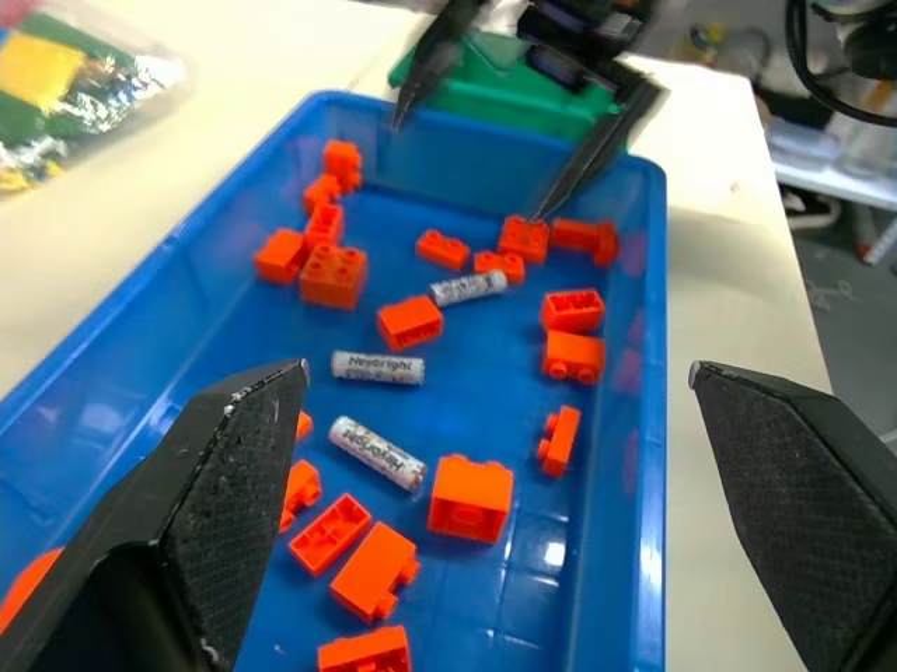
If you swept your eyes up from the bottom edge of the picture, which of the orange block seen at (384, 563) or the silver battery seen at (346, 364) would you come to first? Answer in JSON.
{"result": "the orange block"}
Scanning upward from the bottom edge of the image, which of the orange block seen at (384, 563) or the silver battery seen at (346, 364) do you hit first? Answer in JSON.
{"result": "the orange block"}
